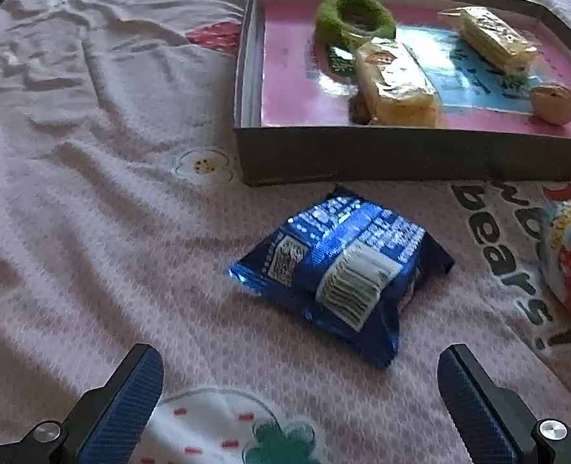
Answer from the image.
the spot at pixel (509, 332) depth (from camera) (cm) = 14.6
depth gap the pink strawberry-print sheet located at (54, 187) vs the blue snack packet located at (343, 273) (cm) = 5.5
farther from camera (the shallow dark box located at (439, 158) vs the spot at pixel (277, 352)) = shallow dark box located at (439, 158)
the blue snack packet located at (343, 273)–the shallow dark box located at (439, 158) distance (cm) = 9.6
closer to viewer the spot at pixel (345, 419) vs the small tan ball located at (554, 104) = spot at pixel (345, 419)
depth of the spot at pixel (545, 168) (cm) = 19.8
